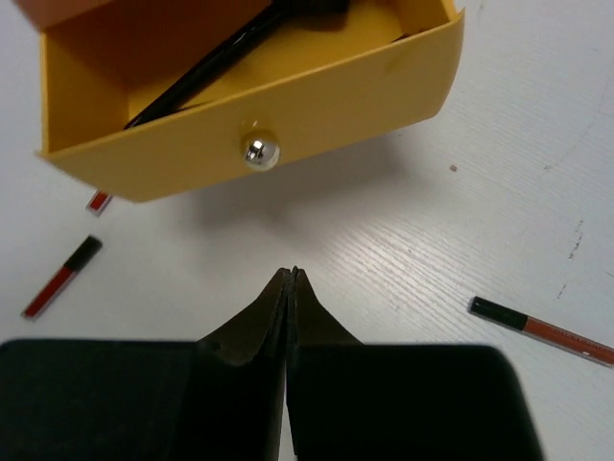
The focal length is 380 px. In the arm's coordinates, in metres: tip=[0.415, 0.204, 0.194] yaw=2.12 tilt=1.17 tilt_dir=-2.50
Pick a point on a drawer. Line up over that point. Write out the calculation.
Drawer: pixel (327, 85)
Going straight down, the gripper lands at: (341, 312)
Offset right in the picture ≈ 0.013 m (as if seen from straight overhead; perspective puts the point's pixel left of the landing spot)
Offset up in the picture ≈ 0.096 m
Picture right, in the arm's axes = (cos(yaw), sin(yaw)) = (cos(2.12), sin(2.12)) = (-0.522, 0.853)
Picture up, in the arm's axes = (-sin(yaw), cos(yaw)) = (-0.853, -0.522)
Move = offset right × picture right + offset up × picture up = 0.013 × (-0.522, 0.853) + 0.096 × (-0.853, -0.522) = (-0.089, -0.039) m
New position = tip + move = (0.415, 0.204) + (-0.089, -0.039) = (0.326, 0.165) m
Length of the move = √((-0.089)² + (-0.039)²) = 0.097 m
Lined up before moving (within 0.02 m)? 0.097 ≥ 0.02, so no
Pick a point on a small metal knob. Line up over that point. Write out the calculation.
Small metal knob: pixel (261, 154)
Going straight down, the gripper lands at: (341, 312)
Offset right in the picture ≈ -0.027 m
Offset up in the picture ≈ 0.075 m
Picture right, in the arm's axes = (cos(yaw), sin(yaw)) = (cos(2.12), sin(2.12)) = (-0.522, 0.853)
Picture up, in the arm's axes = (-sin(yaw), cos(yaw)) = (-0.853, -0.522)
Move = offset right × picture right + offset up × picture up = -0.027 × (-0.522, 0.853) + 0.075 × (-0.853, -0.522) = (-0.050, -0.062) m
New position = tip + move = (0.415, 0.204) + (-0.050, -0.062) = (0.365, 0.142) m
Length of the move = √((-0.050)² + (-0.062)²) = 0.080 m
Lined up before moving (within 0.02 m)? 0.080 ≥ 0.02, so no
